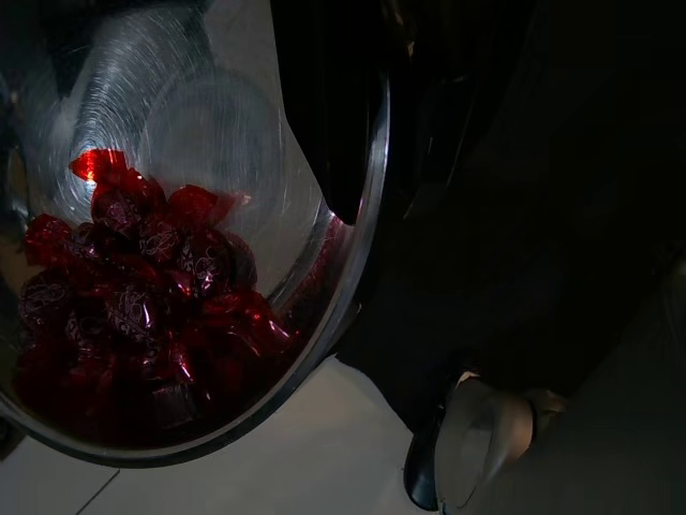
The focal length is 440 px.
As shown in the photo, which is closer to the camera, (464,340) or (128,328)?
(128,328)

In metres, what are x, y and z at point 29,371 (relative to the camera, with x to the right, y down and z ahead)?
(-0.116, 0.044, 0.160)

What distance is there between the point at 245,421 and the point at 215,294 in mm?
53

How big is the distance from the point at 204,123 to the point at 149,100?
28 millimetres

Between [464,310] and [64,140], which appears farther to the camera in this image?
[464,310]

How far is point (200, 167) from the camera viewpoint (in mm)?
165

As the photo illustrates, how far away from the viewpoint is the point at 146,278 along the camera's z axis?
16.2cm

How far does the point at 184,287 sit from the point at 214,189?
38mm

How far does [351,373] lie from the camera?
0.601 m

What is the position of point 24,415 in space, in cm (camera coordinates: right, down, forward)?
(-10.5, 5.4, 14.2)

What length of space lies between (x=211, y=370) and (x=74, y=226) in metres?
0.096

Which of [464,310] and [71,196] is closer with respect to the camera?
[71,196]

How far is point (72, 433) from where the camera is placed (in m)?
0.145

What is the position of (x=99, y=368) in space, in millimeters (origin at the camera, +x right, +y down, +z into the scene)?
(-92, 44, 163)

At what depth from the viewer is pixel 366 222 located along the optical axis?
9.4 cm

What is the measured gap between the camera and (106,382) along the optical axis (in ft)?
0.524

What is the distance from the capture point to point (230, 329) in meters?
0.154

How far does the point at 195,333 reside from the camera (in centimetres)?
15.6

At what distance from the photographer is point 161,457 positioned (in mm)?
139

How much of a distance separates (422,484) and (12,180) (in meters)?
0.545

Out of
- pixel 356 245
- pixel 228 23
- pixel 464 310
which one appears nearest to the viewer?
pixel 356 245

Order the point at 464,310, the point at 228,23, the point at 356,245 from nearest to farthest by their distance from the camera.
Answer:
1. the point at 356,245
2. the point at 228,23
3. the point at 464,310

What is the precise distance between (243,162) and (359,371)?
0.492m
